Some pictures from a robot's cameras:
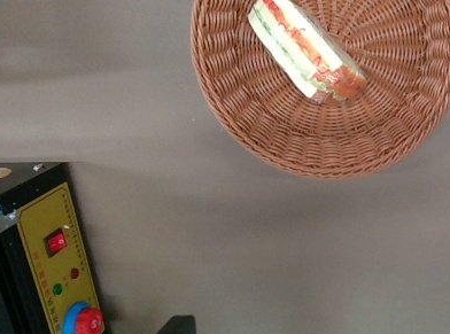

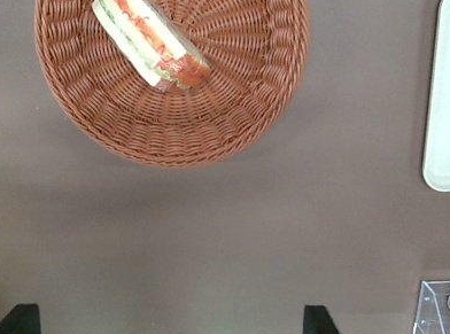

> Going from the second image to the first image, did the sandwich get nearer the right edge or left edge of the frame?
right edge
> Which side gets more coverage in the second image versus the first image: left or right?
right
